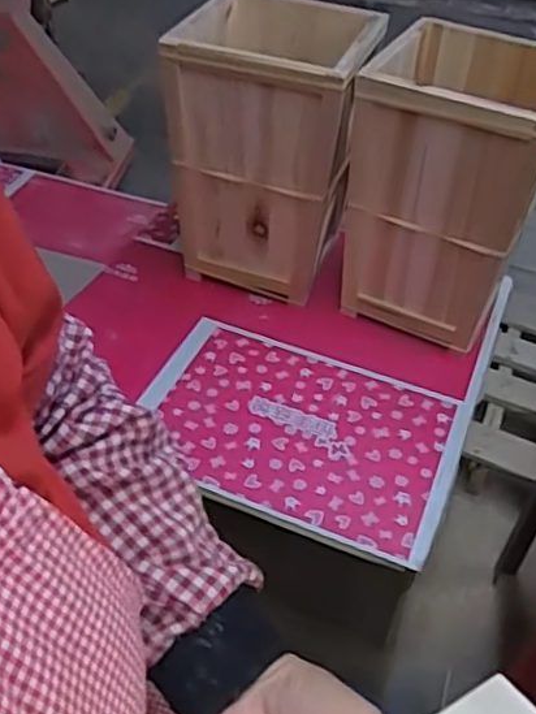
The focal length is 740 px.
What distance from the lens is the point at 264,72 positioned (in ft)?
2.960

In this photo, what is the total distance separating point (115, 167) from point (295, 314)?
46.63 inches

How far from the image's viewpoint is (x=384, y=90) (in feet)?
2.910

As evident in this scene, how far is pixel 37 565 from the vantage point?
219 millimetres

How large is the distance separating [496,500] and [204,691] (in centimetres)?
113.5

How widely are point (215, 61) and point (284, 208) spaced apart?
218 millimetres

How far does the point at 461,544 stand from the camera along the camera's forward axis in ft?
4.430

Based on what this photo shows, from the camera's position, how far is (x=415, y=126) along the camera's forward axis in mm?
899

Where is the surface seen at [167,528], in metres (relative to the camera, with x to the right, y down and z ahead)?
(-0.054, 0.092, 0.393)

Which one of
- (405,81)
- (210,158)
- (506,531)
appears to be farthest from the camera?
(506,531)

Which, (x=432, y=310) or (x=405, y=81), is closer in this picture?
(x=405, y=81)

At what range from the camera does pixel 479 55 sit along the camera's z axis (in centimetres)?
107.5

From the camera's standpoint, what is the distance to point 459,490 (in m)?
1.431

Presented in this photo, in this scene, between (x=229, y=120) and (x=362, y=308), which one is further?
(x=362, y=308)

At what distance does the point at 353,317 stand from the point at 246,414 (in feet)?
0.851

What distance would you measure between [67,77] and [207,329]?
1352mm

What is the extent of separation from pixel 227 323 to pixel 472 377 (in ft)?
1.213

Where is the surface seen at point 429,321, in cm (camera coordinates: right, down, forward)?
(23.8, -5.2, 108.4)

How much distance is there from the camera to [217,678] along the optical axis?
14.64 inches

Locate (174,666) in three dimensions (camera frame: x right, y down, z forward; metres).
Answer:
(-0.047, 0.157, 0.373)

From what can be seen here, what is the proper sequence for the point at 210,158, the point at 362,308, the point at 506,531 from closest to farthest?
the point at 210,158
the point at 362,308
the point at 506,531

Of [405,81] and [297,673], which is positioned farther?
[405,81]

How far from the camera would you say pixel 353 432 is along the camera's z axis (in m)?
0.973
